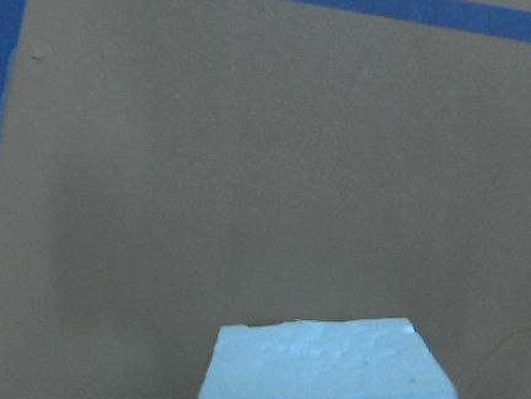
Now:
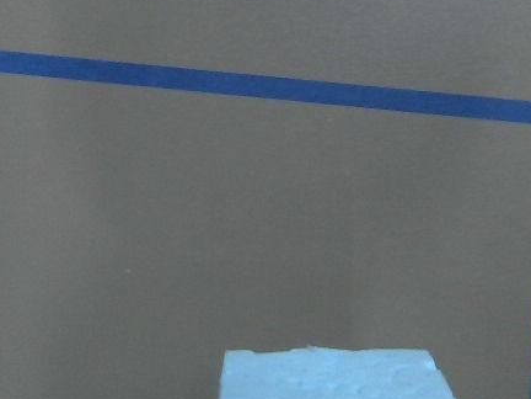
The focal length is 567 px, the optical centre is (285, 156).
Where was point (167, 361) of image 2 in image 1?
out of view
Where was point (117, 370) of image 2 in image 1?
out of view
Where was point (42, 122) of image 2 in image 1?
out of view
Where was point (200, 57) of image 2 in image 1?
out of view
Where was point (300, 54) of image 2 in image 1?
out of view
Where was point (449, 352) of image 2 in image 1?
out of view
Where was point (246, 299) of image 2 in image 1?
out of view
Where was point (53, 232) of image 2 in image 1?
out of view
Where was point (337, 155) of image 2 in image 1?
out of view
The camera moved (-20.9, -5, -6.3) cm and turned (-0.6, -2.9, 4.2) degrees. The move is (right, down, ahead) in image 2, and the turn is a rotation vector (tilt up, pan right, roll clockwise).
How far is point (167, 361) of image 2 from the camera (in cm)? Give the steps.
Match in image 1: out of view, so can't triangulate
Depth ≈ 25.8 cm
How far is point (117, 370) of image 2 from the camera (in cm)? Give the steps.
Match in image 1: out of view, so can't triangulate
Depth ≈ 25.9 cm
